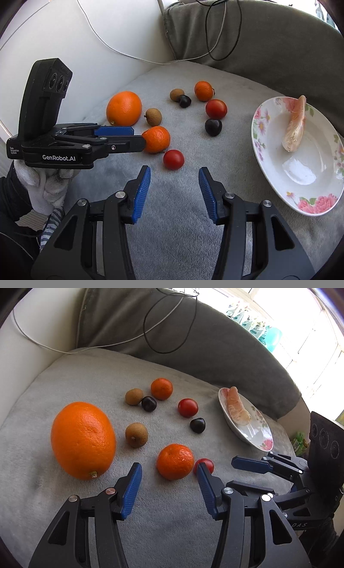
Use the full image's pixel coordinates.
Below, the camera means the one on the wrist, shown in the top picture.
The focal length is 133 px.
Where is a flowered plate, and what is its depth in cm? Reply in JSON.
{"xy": [260, 129], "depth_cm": 13.6}
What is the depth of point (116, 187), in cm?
15.8
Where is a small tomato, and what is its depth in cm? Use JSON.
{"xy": [173, 159], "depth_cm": 15.1}
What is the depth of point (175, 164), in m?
0.151
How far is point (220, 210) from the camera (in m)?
0.066
